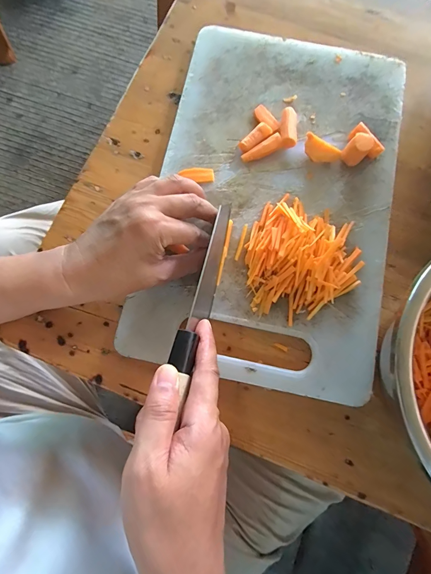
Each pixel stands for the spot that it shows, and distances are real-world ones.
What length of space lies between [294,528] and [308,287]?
1.152ft

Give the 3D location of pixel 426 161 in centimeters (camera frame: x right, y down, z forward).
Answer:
(24.5, -14.6, 36.3)

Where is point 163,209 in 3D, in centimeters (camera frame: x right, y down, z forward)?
(-4.4, -6.6, 26.5)

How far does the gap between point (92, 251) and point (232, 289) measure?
0.14 metres

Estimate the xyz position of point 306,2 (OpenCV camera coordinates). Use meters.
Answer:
(0.119, -0.370, 0.406)

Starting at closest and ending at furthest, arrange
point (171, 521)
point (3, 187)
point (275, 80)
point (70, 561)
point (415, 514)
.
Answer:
point (171, 521)
point (70, 561)
point (415, 514)
point (275, 80)
point (3, 187)

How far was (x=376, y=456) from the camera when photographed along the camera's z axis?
0.29 meters

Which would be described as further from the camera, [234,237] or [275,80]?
[275,80]

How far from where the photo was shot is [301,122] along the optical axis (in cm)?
35.6

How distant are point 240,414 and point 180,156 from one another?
10.86 inches

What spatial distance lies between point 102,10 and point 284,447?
1542mm

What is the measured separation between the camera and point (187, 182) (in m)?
0.29

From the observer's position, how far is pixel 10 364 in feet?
1.45

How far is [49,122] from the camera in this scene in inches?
41.94

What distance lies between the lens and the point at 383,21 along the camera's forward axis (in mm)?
401

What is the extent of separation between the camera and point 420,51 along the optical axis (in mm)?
391

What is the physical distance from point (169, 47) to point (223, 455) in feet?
1.49

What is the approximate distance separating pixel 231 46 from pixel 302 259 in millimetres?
278

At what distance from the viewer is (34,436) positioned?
0.35m

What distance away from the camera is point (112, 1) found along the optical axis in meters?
1.18

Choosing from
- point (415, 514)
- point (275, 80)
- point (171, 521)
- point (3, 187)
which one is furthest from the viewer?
point (3, 187)

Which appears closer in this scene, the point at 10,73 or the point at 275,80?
the point at 275,80

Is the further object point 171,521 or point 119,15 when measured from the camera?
point 119,15
